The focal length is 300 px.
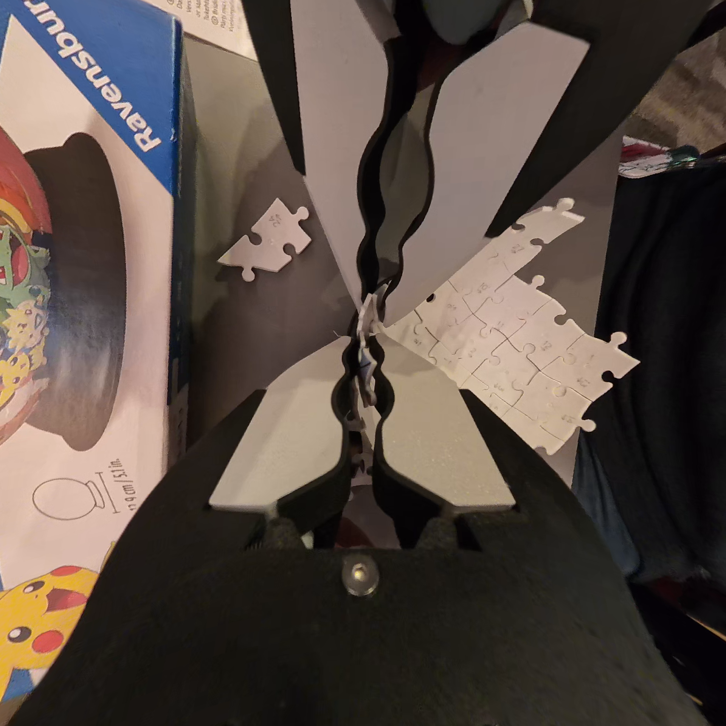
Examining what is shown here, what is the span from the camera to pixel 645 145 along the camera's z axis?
0.26m

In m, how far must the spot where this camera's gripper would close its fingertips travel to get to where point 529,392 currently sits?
0.10

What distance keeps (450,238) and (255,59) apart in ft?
0.41

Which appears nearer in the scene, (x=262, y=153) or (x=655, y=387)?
(x=262, y=153)

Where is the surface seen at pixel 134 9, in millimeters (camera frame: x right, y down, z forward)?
(-59, -92, 79)

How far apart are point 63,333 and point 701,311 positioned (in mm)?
340

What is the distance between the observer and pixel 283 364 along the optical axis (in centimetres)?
15.1

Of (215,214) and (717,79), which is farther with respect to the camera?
(717,79)

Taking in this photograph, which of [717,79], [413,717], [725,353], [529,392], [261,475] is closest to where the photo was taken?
[413,717]

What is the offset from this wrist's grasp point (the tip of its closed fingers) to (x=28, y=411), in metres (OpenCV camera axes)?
(-0.088, 0.023, -0.063)

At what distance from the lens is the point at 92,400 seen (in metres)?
0.09

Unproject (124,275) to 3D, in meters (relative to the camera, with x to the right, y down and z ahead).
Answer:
(-0.066, -0.024, 0.085)

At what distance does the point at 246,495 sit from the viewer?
0.07 meters

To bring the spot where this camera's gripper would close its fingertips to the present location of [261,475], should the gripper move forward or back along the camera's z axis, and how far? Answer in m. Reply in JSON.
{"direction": "back", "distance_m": 0.074}

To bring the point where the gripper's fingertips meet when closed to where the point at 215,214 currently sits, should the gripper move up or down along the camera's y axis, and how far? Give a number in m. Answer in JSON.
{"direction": "up", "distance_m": 0.054}

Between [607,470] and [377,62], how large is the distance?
33.6 cm

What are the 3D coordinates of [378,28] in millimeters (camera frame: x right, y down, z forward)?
(3, -74, 68)

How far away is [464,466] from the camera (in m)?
0.07

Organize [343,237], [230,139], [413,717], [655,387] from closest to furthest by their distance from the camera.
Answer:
[413,717], [343,237], [230,139], [655,387]

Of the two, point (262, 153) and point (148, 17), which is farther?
point (262, 153)

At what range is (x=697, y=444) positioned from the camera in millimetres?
218

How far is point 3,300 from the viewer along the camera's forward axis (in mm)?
75

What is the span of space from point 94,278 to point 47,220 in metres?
0.02

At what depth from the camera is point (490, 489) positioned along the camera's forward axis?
66 millimetres

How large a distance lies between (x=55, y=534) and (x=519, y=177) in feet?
0.51

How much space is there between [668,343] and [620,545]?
0.18m

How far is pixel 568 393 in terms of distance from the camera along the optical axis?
157 mm
